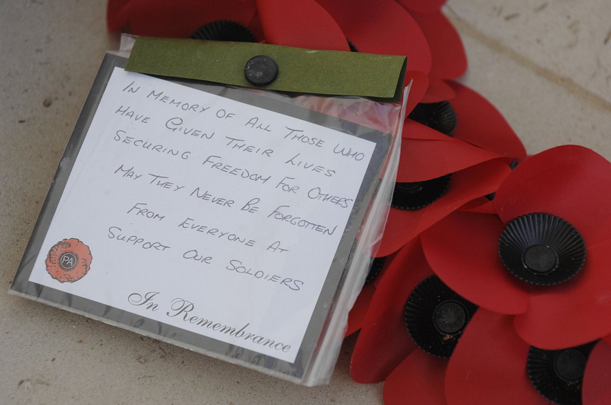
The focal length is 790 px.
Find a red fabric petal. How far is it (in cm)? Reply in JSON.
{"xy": [388, 318], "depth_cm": 26.3}
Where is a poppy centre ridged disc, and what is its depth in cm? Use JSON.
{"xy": [542, 249], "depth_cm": 25.4}
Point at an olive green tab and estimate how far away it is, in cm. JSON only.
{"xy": [287, 61], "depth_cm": 26.4}
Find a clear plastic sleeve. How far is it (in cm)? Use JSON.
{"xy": [209, 175], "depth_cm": 26.2}
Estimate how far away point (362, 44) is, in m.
0.29
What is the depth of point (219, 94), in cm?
26.6
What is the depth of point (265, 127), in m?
0.26
